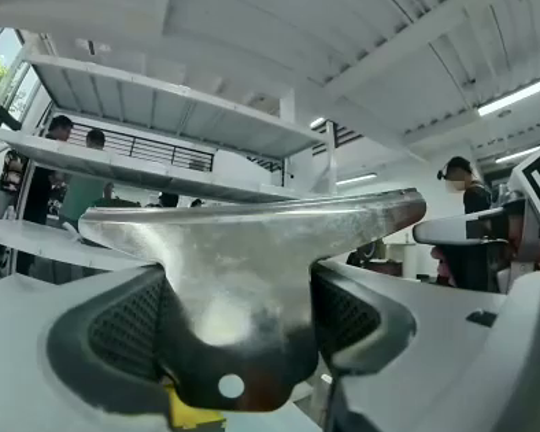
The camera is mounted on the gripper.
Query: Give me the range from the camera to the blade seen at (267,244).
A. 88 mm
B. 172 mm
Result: A
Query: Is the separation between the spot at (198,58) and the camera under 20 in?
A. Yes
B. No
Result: B
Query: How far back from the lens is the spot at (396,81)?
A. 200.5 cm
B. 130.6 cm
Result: A
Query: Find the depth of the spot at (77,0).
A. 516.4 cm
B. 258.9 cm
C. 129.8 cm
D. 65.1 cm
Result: D
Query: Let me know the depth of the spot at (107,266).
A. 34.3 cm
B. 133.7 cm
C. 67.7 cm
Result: C
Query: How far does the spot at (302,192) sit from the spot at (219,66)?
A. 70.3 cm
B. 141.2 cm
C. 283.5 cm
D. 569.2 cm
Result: B
